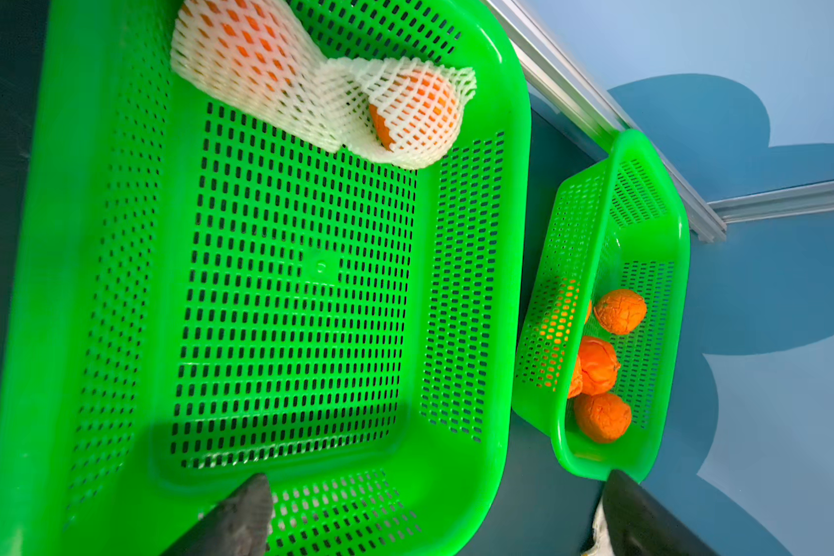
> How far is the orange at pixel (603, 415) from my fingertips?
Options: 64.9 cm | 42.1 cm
42.1 cm
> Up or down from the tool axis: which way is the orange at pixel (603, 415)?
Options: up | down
down
